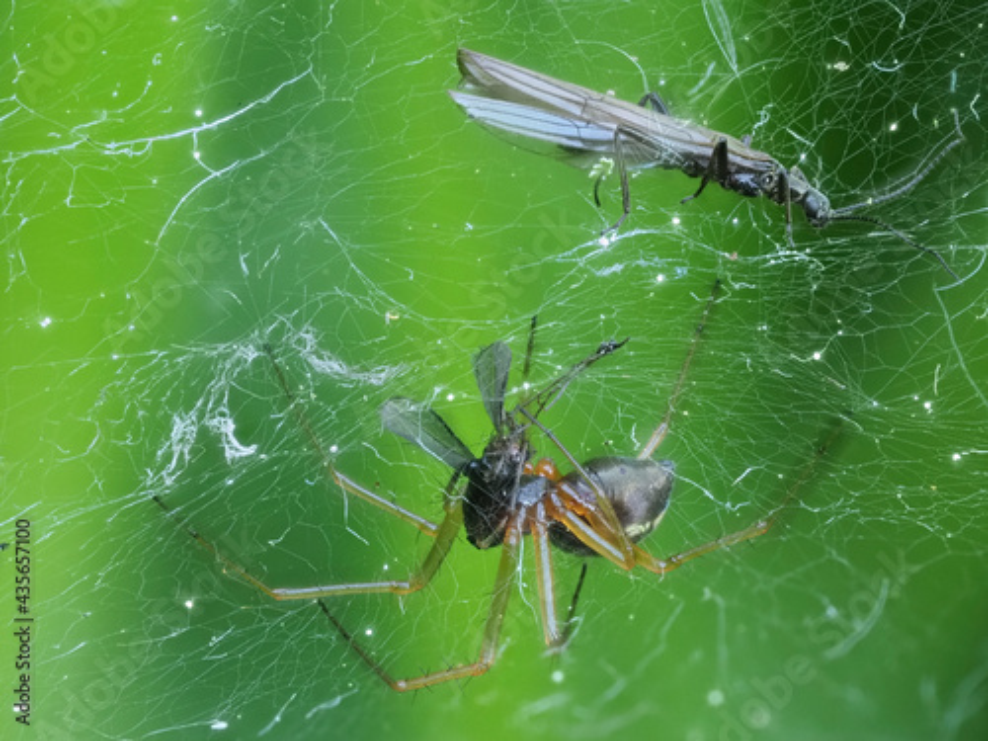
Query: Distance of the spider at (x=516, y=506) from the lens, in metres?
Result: approx. 0.03 m
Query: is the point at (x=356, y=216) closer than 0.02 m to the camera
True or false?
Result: false
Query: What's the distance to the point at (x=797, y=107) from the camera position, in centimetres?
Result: approx. 4 cm
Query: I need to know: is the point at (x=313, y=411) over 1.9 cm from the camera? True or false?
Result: true
